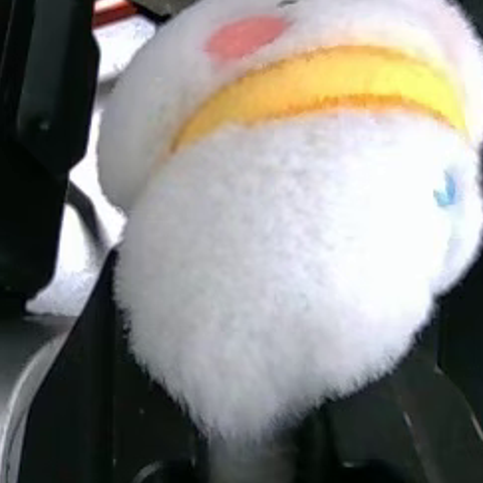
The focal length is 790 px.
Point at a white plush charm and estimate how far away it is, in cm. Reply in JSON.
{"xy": [299, 124], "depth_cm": 6.3}
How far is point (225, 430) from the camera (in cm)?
6.2
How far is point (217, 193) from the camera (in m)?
0.062
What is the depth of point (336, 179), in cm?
6.0
